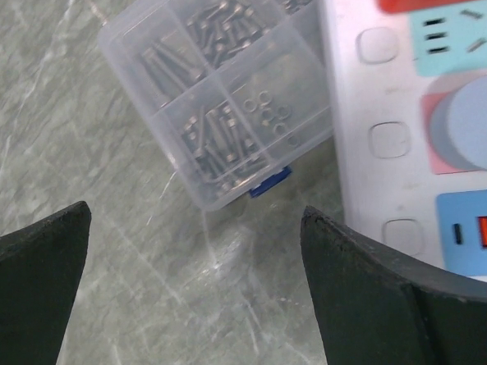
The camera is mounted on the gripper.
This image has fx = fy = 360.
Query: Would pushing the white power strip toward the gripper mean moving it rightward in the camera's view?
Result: no
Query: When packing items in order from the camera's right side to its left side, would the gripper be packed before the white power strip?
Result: no
